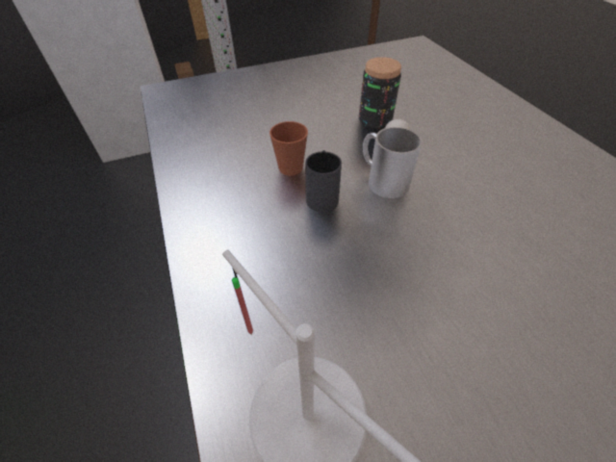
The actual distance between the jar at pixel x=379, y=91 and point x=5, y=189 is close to 224.2 cm.
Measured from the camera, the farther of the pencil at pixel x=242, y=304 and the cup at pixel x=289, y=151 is the cup.
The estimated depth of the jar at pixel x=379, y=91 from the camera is 77.6 cm.
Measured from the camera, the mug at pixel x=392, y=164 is 63.2 cm away.
